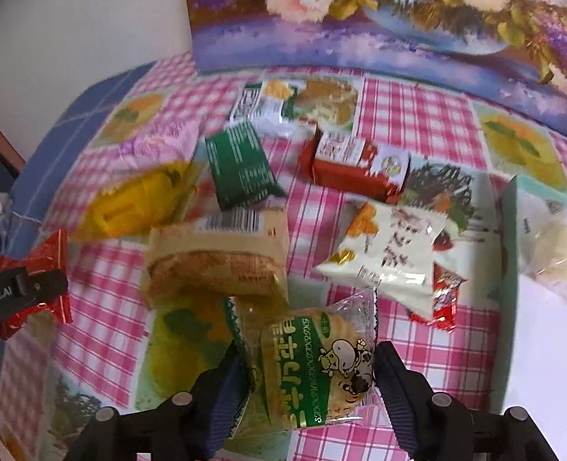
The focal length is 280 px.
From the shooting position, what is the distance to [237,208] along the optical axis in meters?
0.202

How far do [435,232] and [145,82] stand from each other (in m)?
0.497

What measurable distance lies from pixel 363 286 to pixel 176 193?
6.35 inches

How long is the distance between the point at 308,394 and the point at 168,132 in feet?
0.781

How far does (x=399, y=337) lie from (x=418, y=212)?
84mm

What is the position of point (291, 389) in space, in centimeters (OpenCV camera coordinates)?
(0.2, 5.8, 9.0)

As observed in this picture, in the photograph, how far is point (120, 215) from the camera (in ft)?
0.627

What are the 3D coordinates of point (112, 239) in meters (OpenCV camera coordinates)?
(-0.163, 0.002, 0.227)

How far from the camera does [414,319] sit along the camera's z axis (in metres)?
0.150

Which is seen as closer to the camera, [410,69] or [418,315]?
[418,315]

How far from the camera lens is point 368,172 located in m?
0.180

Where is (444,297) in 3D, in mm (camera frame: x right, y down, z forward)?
(95, 38, 140)

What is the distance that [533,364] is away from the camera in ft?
0.367

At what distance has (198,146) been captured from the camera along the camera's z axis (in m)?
0.262

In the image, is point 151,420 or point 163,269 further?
point 163,269

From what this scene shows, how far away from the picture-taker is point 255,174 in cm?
19.4

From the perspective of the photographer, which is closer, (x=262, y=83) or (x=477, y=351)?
(x=477, y=351)

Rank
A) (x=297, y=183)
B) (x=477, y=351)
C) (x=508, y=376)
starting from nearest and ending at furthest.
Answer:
(x=508, y=376) < (x=477, y=351) < (x=297, y=183)

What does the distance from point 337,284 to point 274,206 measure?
0.253 feet

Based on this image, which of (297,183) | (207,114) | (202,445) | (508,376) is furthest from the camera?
(207,114)

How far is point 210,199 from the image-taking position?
22.4cm

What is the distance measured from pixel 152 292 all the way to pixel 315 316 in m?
0.107

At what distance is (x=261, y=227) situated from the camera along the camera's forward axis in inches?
6.46
